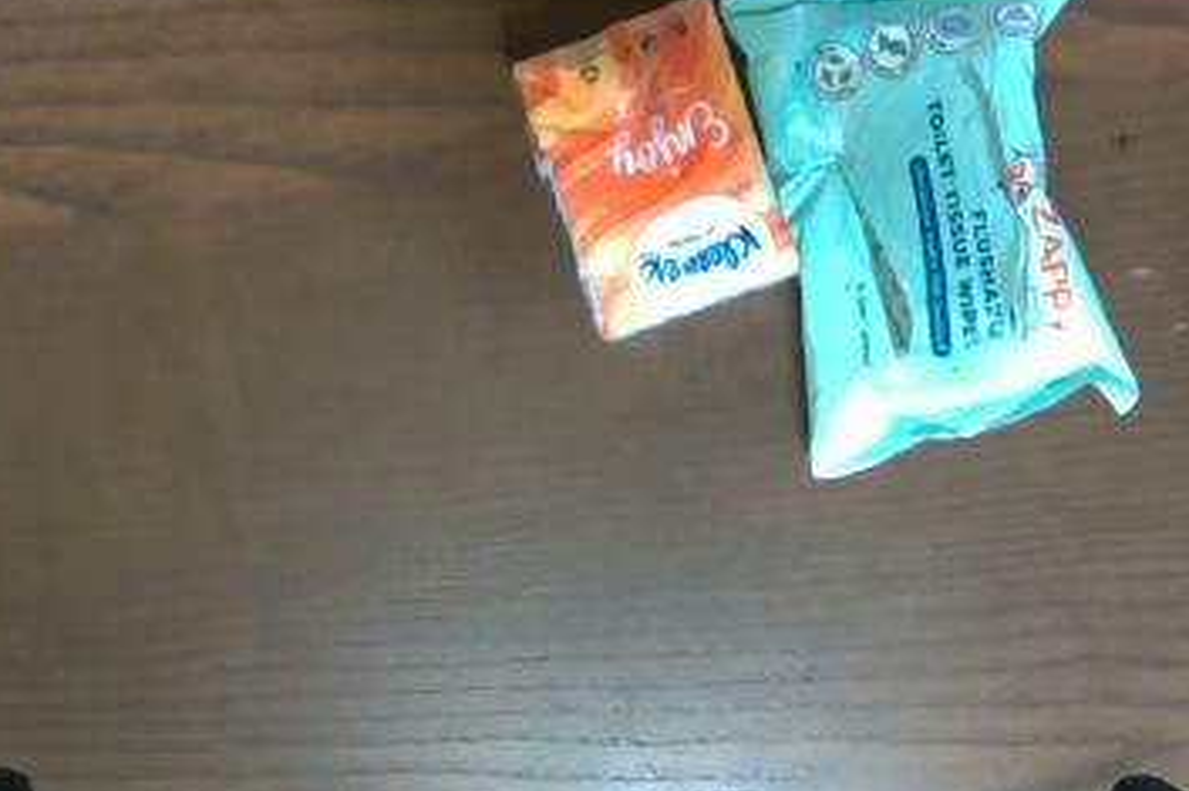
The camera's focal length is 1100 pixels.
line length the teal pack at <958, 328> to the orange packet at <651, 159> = 84 millimeters
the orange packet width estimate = 50 millimeters
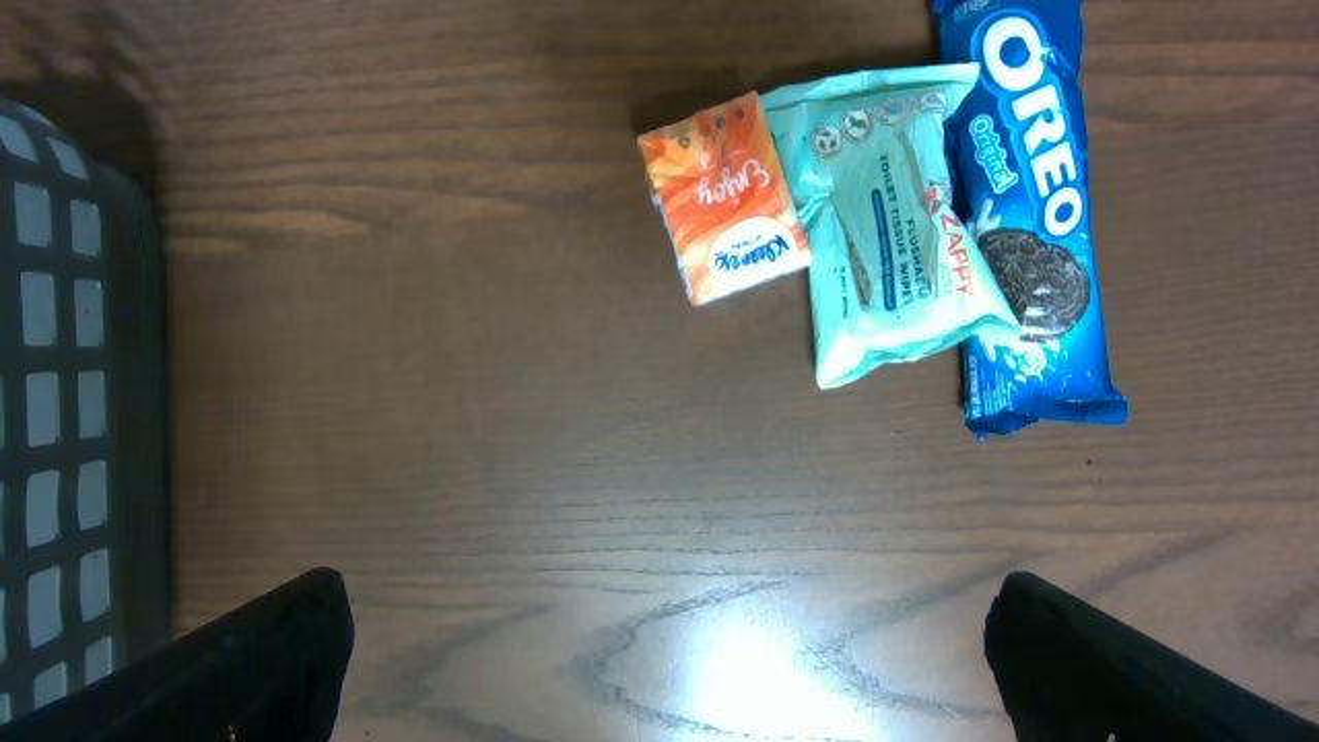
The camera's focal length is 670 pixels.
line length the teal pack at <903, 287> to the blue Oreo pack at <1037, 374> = 66 millimeters
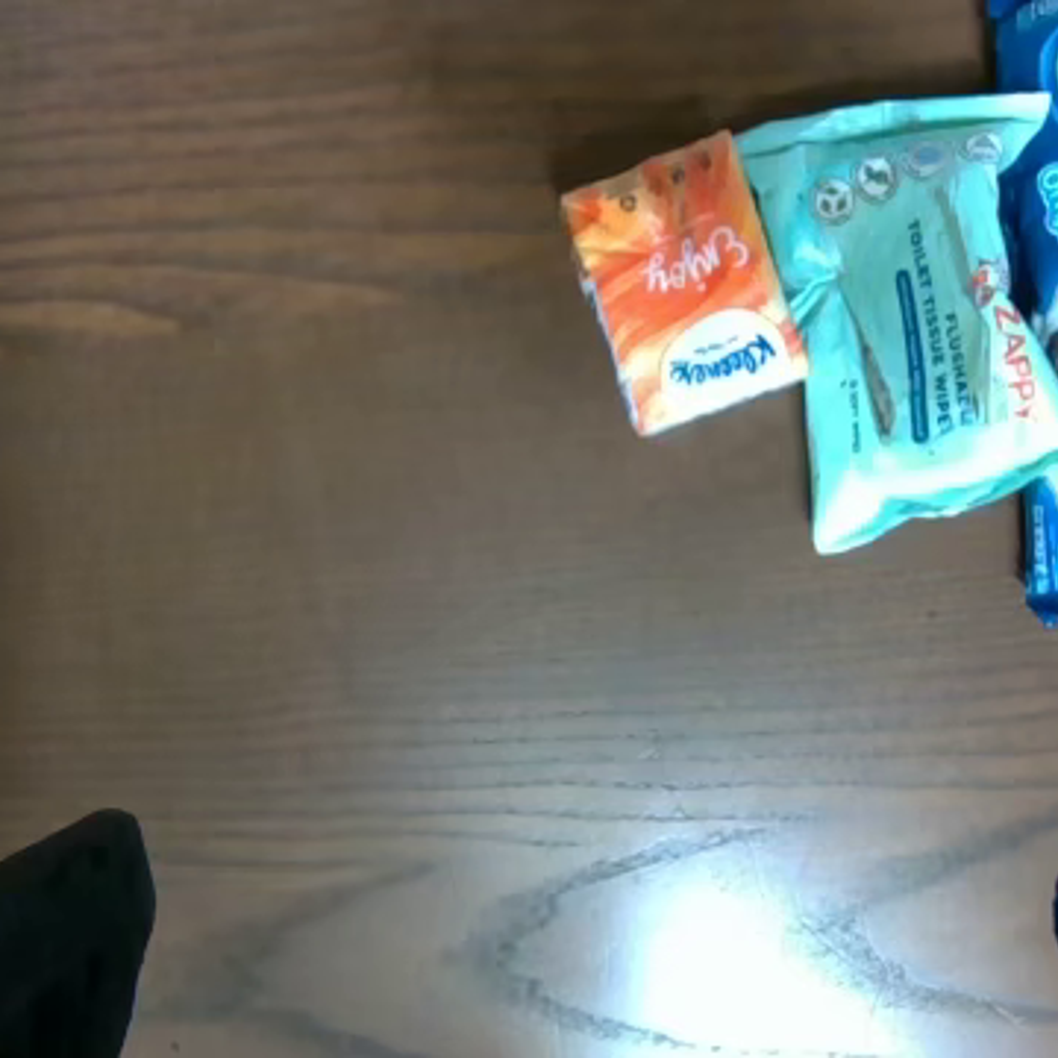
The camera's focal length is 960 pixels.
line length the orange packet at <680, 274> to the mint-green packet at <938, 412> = 81 millimeters
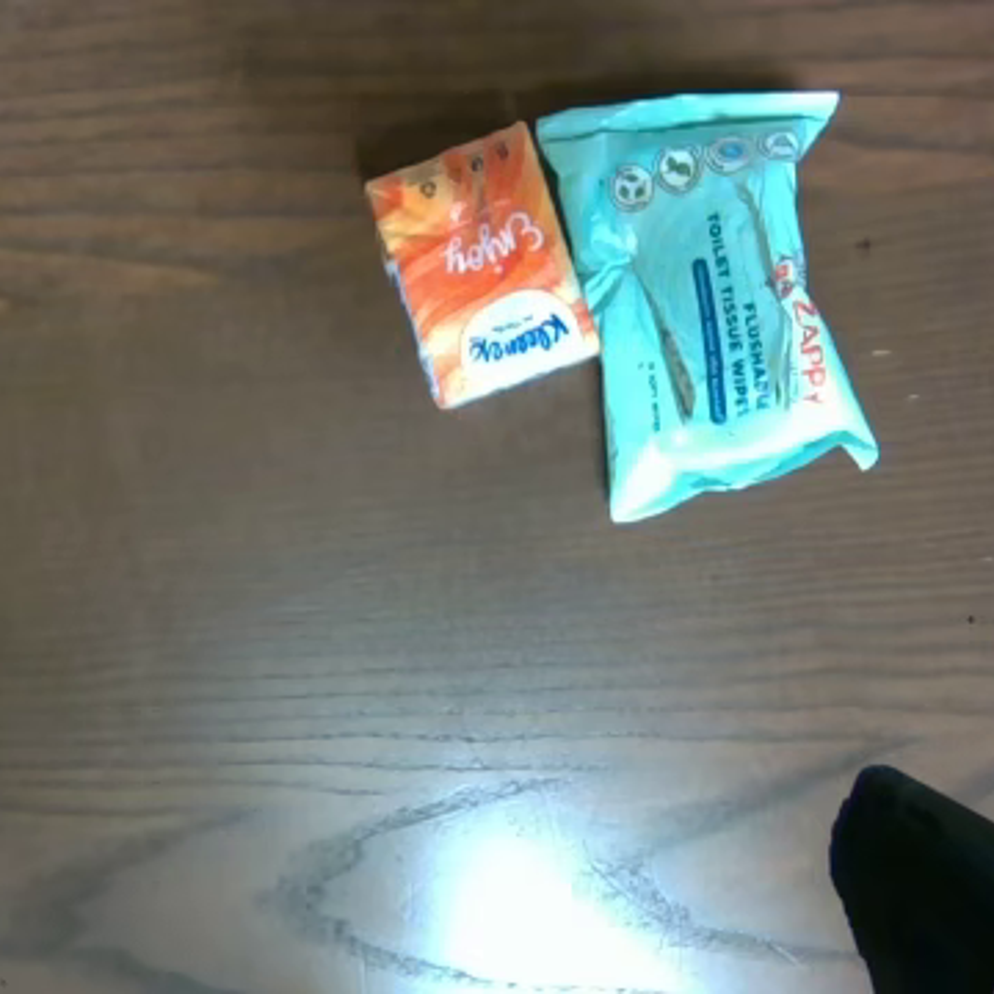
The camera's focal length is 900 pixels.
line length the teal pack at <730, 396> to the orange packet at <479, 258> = 84 millimeters
